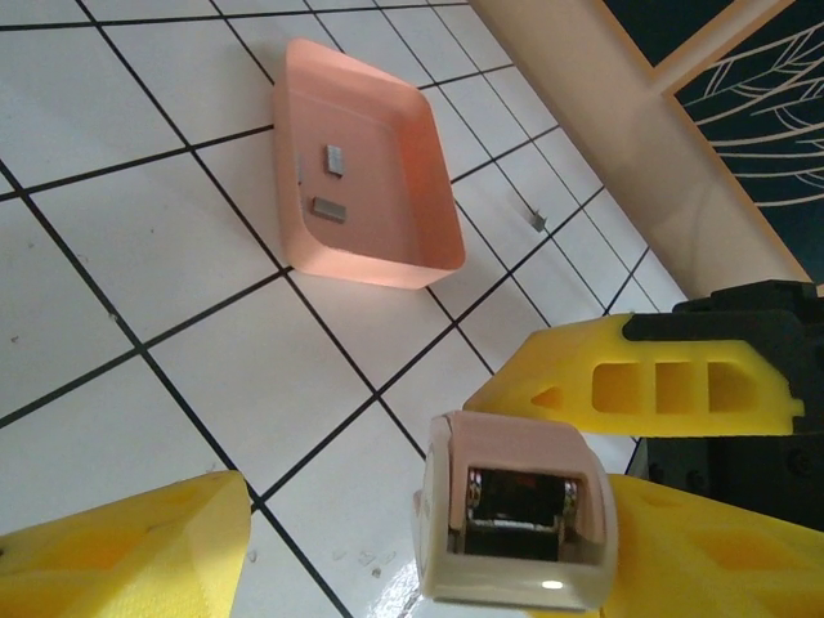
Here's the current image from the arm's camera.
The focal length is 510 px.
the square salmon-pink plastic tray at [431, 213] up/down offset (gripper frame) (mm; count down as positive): 37
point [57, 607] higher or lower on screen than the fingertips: lower
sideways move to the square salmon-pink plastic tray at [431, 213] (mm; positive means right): 14
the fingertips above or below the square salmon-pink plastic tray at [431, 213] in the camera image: below
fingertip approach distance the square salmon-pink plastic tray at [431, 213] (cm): 32.8
